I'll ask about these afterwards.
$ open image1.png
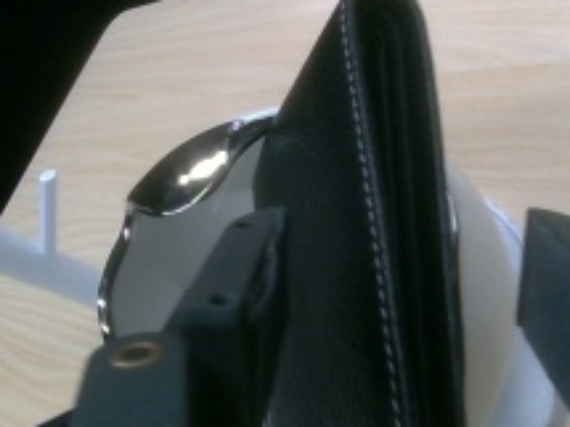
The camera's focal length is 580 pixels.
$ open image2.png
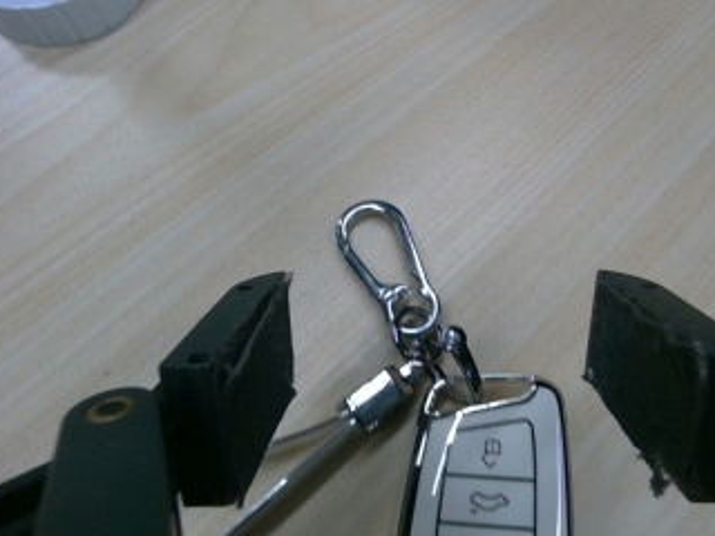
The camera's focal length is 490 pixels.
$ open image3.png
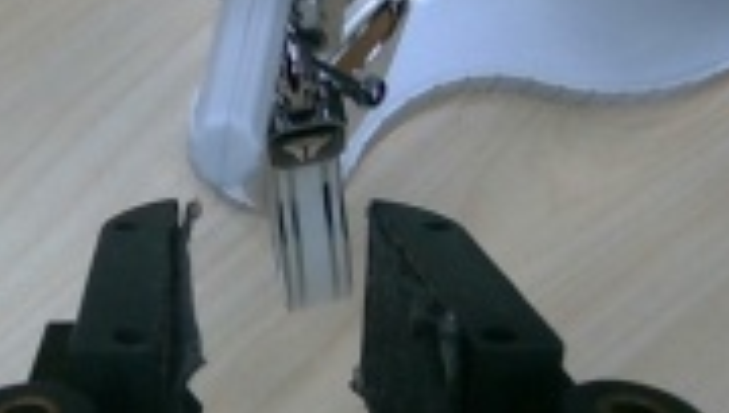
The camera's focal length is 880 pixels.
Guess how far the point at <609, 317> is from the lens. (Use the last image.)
About 30.8 centimetres

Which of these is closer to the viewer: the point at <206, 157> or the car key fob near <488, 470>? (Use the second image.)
The car key fob near <488, 470>

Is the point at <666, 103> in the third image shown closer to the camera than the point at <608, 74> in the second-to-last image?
No

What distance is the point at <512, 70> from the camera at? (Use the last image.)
About 31.0 centimetres

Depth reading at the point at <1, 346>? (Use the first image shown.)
About 45.0 centimetres

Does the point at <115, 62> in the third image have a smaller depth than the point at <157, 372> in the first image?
No

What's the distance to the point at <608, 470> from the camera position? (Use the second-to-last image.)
About 12.2 centimetres

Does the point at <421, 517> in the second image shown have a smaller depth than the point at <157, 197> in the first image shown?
Yes

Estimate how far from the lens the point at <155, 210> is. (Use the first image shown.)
About 17.9 centimetres

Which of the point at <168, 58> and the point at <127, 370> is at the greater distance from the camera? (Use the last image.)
The point at <168, 58>

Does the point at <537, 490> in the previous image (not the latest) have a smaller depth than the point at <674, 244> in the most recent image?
Yes

